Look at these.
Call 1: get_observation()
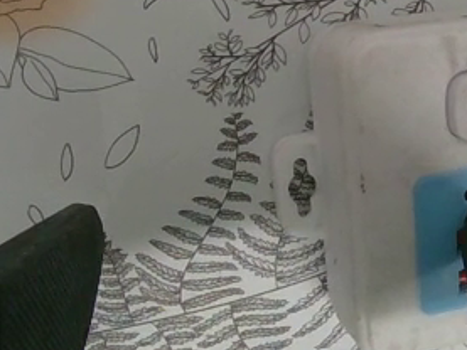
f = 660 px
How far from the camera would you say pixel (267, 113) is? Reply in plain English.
16.4 centimeters or so.
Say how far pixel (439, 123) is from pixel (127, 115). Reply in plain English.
Around 7.2 centimeters, point to point.
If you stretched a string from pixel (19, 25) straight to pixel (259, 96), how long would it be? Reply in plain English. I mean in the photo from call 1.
About 5.8 centimeters apart.
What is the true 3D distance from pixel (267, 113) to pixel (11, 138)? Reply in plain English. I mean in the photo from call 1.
Looks like 6.1 centimeters.
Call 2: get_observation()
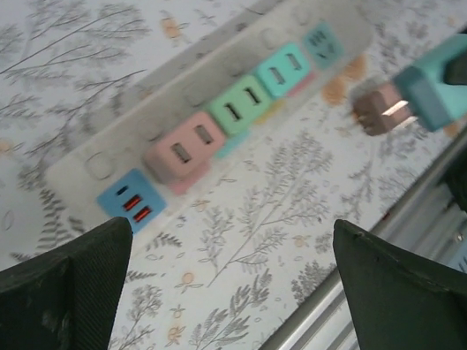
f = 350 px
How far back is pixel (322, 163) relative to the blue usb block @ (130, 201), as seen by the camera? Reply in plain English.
Something like 10.5 centimeters.
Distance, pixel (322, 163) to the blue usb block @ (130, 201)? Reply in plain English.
Approximately 18.8 centimeters.
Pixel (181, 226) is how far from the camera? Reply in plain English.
Its depth is about 27.1 centimeters.
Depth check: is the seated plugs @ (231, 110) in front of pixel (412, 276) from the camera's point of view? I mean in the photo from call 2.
No
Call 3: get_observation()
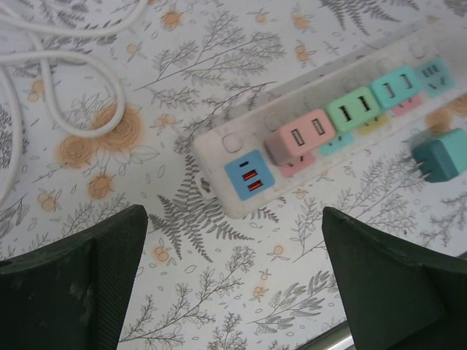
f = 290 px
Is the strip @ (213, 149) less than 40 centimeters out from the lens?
Yes
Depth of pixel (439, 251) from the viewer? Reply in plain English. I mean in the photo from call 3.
Estimated at 29.2 centimeters.
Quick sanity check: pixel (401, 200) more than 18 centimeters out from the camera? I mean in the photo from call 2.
Yes
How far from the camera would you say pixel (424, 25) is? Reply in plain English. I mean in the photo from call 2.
The depth is 41.0 centimeters.
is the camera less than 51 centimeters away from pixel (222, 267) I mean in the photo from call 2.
Yes
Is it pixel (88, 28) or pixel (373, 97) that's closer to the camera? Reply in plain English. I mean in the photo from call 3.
Pixel (373, 97), it seems.
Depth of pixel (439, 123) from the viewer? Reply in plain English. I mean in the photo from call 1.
Somewhere near 13.9 centimeters.
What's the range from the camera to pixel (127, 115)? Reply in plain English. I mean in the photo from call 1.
Close to 15.9 centimeters.
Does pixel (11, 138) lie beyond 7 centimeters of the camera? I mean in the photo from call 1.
Yes
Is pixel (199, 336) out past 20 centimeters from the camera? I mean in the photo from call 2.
Yes
